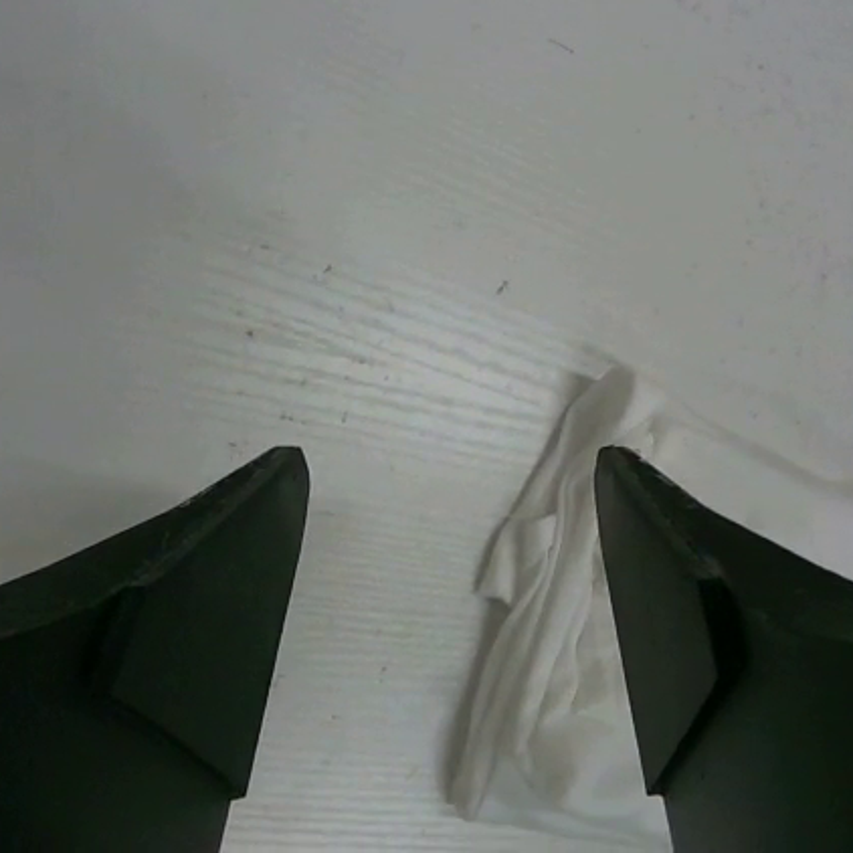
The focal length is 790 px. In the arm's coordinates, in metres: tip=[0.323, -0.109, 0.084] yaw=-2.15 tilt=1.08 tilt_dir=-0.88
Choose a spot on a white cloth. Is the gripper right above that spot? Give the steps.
White cloth: pixel (552, 761)
Going straight down, the gripper lands at: (324, 471)
Error right in the picture ≈ 0.072 m
Error up in the picture ≈ -0.087 m
Picture right, in the arm's axes = (cos(yaw), sin(yaw)) = (cos(-2.15), sin(-2.15)) = (-0.547, -0.837)
Picture up, in the arm's axes = (-sin(yaw), cos(yaw)) = (0.837, -0.547)
Move = error right × picture right + error up × picture up = 0.072 × (-0.547, -0.837) + (-0.087) × (0.837, -0.547) = (-0.112, -0.013) m
Goal = tip + move = (0.323, -0.109) + (-0.112, -0.013) = (0.211, -0.122) m
Length of the move = √((-0.112)² + (-0.013)²) = 0.113 m
Lined up (within 0.02 m)? 0.113 ≥ 0.02, so no
